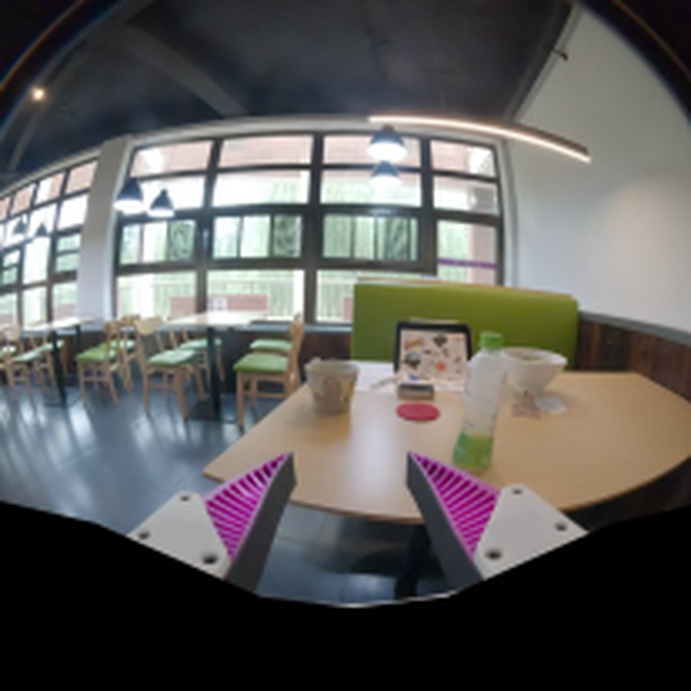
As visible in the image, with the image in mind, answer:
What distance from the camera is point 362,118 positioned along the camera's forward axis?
8.645 ft

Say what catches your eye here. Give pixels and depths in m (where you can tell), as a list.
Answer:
- green bench (482,312): 1.323 m
- clear bowl (532,372)
- round wooden table (582,445): 0.355 m
- pale mug (332,385): 0.527 m
- tall clear cup (479,418)
- small red dish (415,405): 0.595 m

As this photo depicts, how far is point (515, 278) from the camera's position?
2.723 meters

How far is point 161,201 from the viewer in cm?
213.7

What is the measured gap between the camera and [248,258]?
314.1 centimetres

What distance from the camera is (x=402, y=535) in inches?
42.47

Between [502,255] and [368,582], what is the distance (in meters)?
3.374

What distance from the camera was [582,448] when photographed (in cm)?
34.3

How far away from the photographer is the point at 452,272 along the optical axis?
3.082 meters

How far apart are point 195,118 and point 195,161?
63.8 centimetres

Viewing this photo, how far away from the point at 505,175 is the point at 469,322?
256.1 cm

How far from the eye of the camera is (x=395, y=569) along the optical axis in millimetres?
885

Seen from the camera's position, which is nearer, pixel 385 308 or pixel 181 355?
pixel 385 308

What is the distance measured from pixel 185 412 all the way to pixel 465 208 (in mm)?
3577

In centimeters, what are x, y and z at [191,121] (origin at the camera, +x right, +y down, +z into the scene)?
(-187.8, -266.9, 229.7)

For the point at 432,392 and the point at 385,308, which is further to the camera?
the point at 385,308

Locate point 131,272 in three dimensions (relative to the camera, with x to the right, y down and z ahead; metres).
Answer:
(-2.762, -0.932, 2.911)

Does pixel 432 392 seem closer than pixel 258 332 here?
Yes
